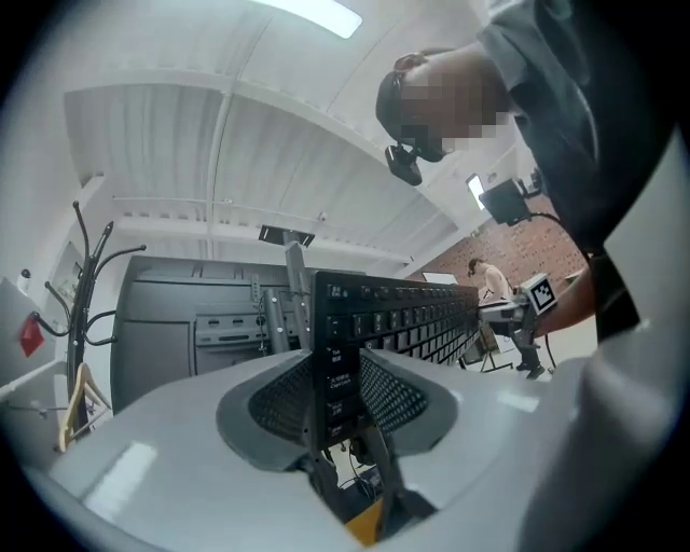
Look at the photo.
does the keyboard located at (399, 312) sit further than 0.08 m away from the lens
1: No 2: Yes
2

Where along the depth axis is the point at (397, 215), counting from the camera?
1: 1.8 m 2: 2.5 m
2

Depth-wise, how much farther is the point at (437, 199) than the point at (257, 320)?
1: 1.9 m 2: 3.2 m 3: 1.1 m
1

